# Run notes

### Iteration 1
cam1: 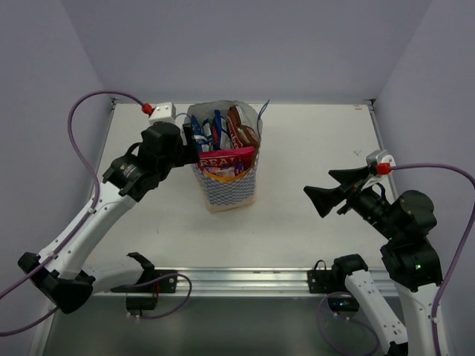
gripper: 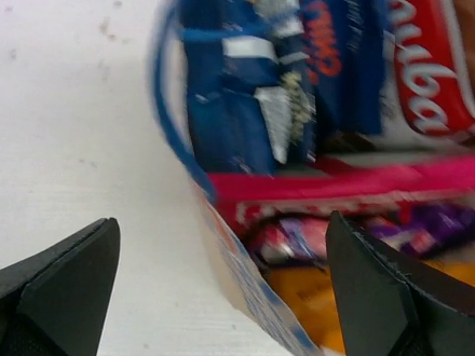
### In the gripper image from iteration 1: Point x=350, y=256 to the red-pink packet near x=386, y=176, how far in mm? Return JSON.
{"estimate_mm": 116}


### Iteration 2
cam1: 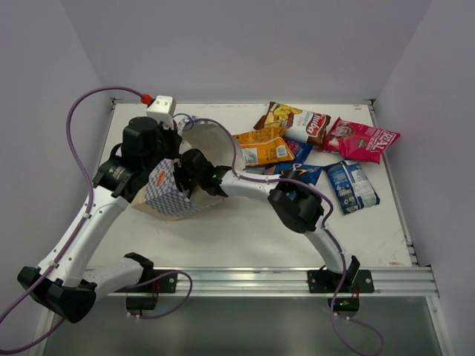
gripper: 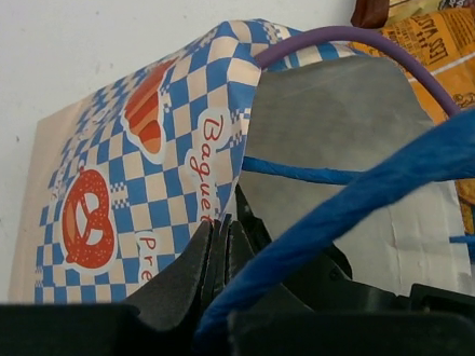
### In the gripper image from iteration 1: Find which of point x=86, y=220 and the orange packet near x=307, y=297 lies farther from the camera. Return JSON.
{"estimate": "point x=86, y=220"}

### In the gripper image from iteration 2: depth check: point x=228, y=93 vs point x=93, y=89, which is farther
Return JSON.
{"estimate": "point x=93, y=89"}

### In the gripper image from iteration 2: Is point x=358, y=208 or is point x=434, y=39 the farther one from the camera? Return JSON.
{"estimate": "point x=434, y=39"}

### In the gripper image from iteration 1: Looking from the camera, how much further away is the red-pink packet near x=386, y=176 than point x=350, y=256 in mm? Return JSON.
{"estimate_mm": 104}

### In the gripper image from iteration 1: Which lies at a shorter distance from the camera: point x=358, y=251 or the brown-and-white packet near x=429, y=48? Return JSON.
{"estimate": "point x=358, y=251"}

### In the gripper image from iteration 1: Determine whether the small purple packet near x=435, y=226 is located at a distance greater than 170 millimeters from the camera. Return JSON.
{"estimate": true}

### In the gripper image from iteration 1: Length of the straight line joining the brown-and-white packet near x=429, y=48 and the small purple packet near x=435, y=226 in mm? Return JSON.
{"estimate_mm": 110}

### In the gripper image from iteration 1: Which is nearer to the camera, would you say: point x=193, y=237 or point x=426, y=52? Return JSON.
{"estimate": "point x=426, y=52"}

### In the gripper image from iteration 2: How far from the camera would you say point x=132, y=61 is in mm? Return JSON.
{"estimate_mm": 502}

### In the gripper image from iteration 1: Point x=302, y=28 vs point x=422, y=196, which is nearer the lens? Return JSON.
{"estimate": "point x=422, y=196"}

